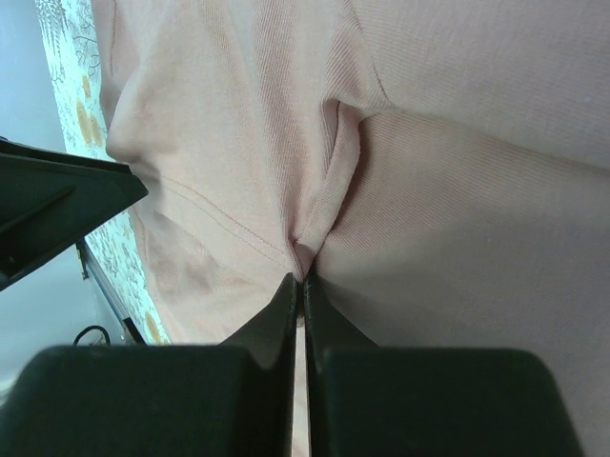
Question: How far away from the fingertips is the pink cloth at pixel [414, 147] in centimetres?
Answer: roughly 7.3 cm

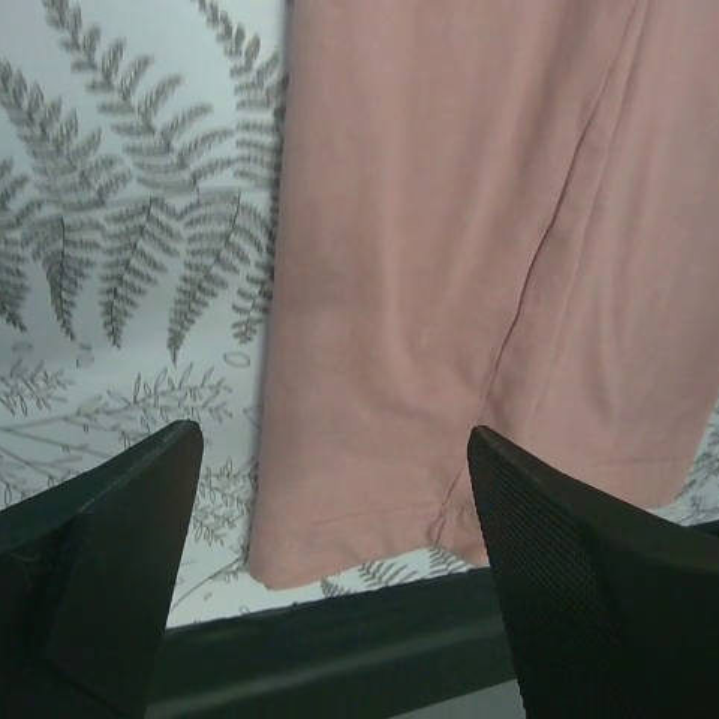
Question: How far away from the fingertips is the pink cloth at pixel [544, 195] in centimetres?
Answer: roughly 12.0 cm

